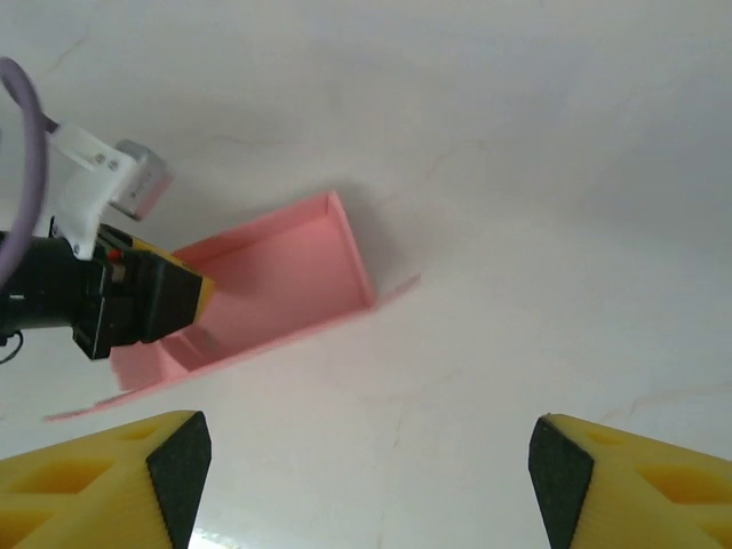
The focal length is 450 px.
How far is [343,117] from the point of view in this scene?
43.7 centimetres

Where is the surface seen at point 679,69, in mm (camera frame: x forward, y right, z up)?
(417, 296, 193)

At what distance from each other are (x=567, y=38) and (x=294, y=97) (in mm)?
275

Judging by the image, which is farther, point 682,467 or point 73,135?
point 73,135

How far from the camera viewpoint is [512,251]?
39.0cm

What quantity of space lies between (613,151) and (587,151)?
23 mm

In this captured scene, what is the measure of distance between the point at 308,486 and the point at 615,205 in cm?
35.3

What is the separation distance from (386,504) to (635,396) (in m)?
0.214

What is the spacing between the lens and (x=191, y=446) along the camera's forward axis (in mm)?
87

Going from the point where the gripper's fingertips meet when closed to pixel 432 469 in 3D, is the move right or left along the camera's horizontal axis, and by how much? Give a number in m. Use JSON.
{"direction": "right", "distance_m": 0.053}

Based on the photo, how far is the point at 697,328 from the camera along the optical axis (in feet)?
1.180

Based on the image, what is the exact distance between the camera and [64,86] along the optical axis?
18.84 inches

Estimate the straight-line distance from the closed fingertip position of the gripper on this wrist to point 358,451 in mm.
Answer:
287

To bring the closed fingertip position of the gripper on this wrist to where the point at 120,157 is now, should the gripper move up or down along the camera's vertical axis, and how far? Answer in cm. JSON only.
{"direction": "up", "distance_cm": 10.3}

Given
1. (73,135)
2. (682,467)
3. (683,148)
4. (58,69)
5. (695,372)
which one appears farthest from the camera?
(58,69)

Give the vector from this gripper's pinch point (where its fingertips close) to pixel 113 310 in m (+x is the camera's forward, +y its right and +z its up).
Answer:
(0.180, -0.155, 0.012)

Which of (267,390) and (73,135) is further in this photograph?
(267,390)

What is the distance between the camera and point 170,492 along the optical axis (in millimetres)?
79

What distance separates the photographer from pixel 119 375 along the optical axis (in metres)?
0.394

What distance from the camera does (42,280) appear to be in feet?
0.835

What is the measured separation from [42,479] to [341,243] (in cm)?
34.3

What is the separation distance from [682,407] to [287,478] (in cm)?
31.5

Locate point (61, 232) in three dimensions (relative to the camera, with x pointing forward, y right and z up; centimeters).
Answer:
(28.4, -19.3, 2.7)

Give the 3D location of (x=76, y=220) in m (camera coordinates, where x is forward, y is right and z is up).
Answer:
(0.265, -0.171, 0.032)

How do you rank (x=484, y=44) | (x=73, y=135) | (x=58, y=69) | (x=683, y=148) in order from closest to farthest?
1. (x=73, y=135)
2. (x=683, y=148)
3. (x=484, y=44)
4. (x=58, y=69)

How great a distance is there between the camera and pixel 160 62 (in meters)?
0.474
